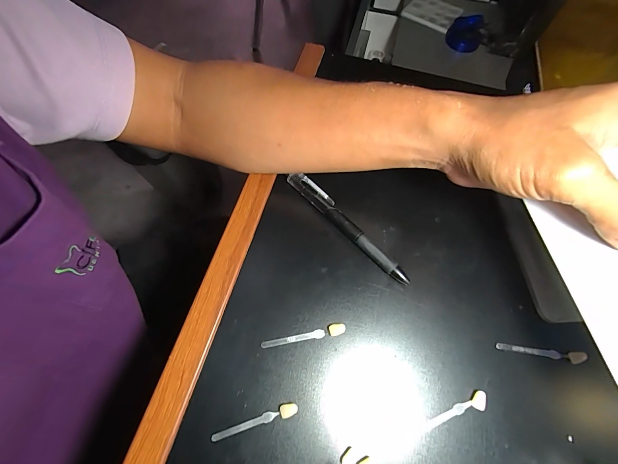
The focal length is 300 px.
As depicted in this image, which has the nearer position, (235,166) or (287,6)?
(235,166)

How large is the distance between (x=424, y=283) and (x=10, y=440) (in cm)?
34.0

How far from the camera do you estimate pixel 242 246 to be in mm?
249

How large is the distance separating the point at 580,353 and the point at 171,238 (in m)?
0.520

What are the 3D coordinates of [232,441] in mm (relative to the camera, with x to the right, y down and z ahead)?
(-50, 136, 197)

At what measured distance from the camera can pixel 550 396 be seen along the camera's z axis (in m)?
0.215

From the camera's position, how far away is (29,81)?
0.620ft

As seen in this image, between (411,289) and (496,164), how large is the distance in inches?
4.52

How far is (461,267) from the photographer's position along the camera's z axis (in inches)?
9.86

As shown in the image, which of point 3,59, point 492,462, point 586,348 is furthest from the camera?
point 586,348

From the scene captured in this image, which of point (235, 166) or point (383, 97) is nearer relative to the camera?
point (383, 97)

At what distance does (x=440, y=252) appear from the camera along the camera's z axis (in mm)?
257

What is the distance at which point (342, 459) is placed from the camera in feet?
0.634

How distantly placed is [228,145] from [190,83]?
0.195 ft

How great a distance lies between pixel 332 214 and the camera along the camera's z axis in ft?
0.849

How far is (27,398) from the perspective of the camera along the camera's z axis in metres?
0.238

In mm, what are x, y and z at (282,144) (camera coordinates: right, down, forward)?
(-20, -67, 234)

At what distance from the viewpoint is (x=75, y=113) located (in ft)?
0.692

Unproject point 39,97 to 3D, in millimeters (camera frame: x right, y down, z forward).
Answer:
(-175, -87, 197)

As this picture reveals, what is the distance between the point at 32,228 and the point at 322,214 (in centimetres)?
20.4

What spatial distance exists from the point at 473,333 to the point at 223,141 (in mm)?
248

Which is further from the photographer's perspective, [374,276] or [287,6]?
[287,6]

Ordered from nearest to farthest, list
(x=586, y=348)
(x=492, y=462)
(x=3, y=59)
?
1. (x=3, y=59)
2. (x=492, y=462)
3. (x=586, y=348)
